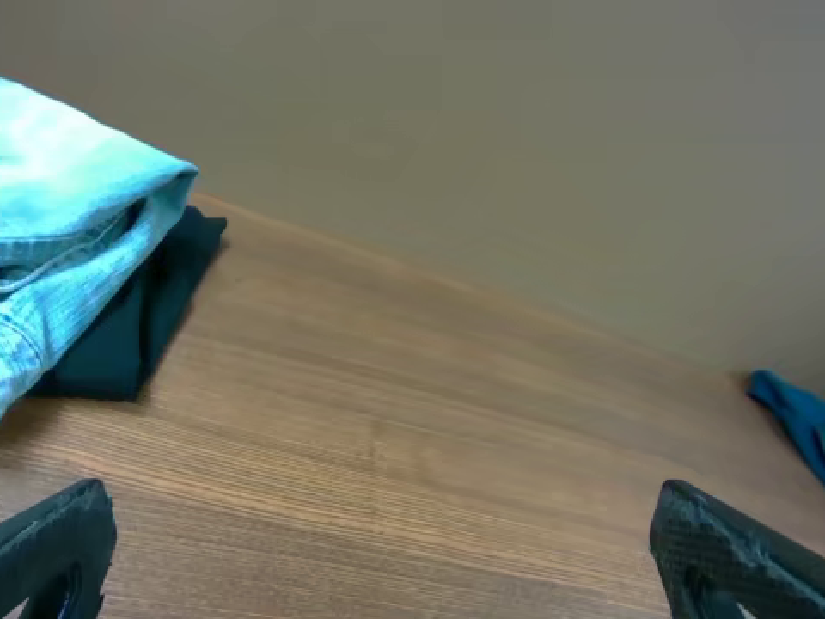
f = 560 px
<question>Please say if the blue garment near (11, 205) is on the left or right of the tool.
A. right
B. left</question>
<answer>B.</answer>
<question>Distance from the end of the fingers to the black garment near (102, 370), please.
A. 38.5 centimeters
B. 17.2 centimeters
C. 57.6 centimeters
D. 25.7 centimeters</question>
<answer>D.</answer>
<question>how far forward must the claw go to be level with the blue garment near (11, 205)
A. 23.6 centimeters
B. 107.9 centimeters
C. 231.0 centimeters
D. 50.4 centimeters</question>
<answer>A.</answer>
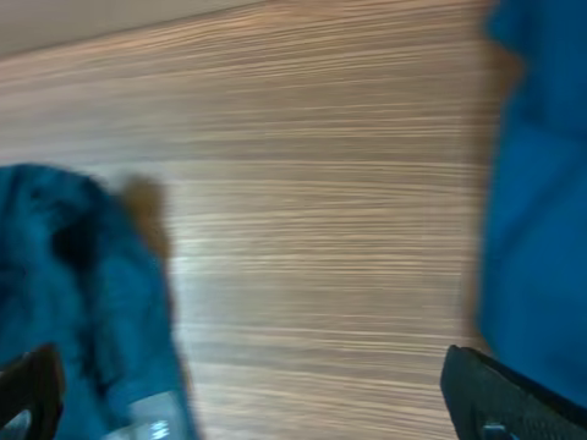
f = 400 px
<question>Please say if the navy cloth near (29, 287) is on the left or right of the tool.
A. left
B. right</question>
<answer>A.</answer>
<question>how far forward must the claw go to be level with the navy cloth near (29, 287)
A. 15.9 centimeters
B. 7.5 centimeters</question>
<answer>A.</answer>
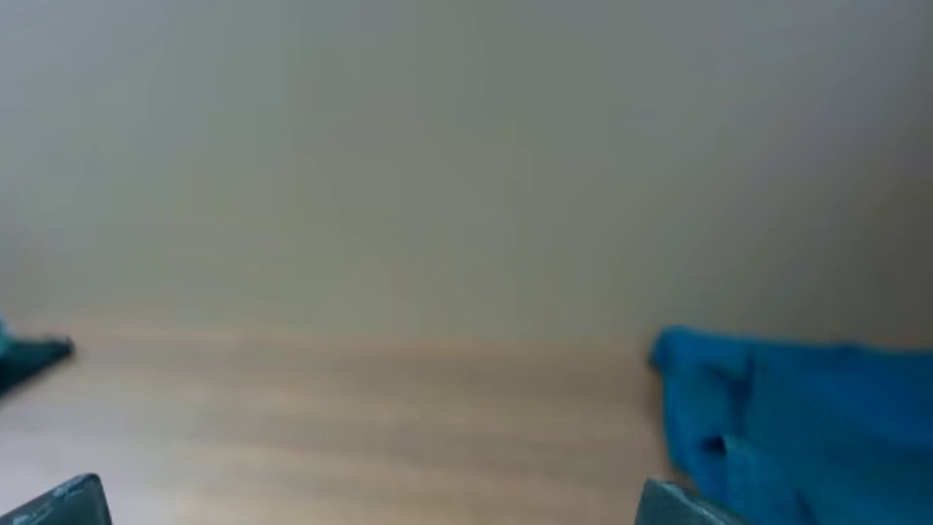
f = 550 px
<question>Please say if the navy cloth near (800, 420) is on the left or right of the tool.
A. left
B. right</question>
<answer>B.</answer>
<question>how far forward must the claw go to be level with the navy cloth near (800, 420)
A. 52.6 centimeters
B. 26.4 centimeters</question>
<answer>B.</answer>
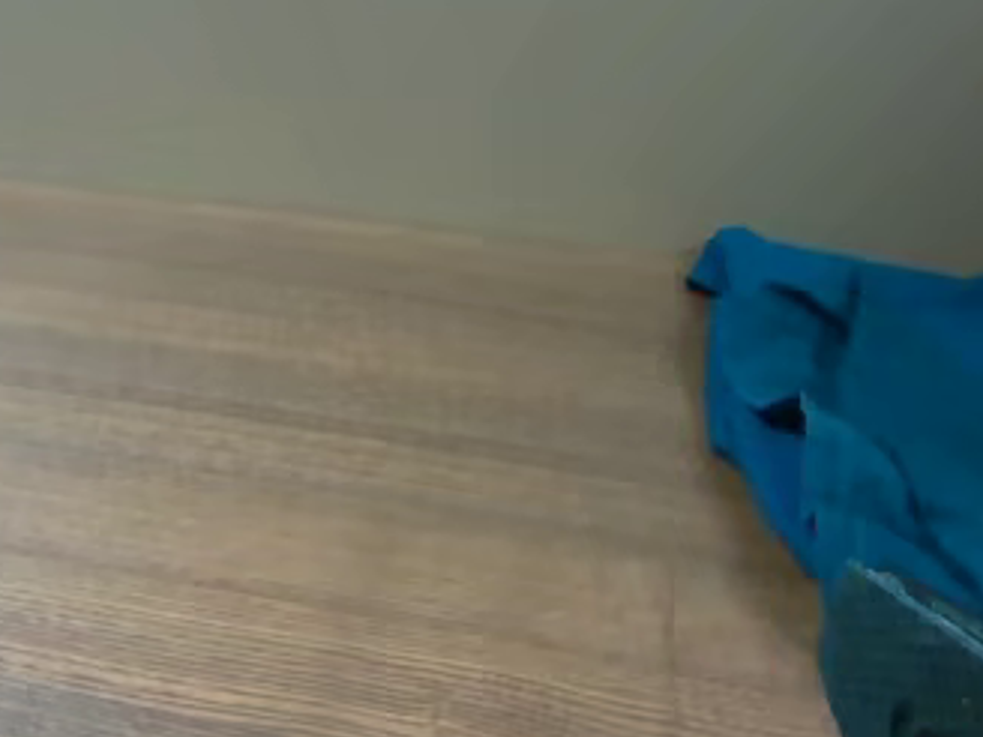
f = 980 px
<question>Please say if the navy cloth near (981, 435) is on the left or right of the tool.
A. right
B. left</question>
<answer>A.</answer>
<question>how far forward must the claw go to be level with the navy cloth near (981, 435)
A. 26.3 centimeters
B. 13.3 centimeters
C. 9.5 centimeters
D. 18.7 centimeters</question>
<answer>A.</answer>
